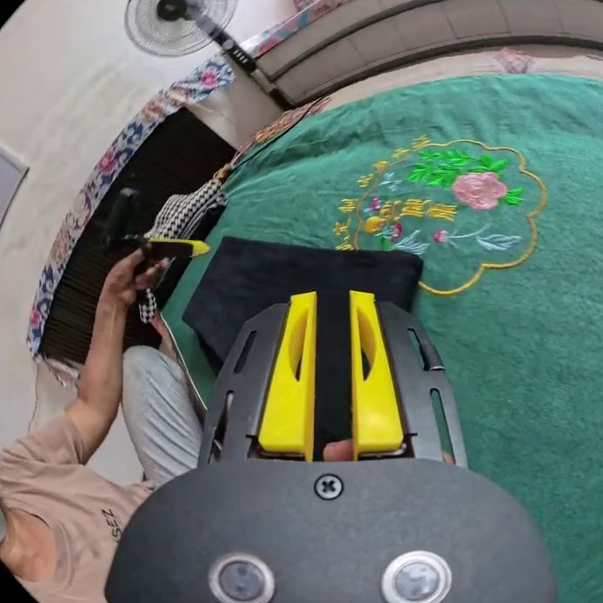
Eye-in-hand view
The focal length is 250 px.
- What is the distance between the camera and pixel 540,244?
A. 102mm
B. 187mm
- B.
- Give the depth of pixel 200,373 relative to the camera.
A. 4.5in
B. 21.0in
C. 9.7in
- B.
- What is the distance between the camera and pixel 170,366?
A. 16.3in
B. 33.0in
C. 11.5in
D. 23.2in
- D.
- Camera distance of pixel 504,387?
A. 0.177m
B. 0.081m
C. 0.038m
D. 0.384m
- A.
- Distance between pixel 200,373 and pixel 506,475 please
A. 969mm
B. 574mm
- B.
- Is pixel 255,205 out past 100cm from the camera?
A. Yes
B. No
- B.
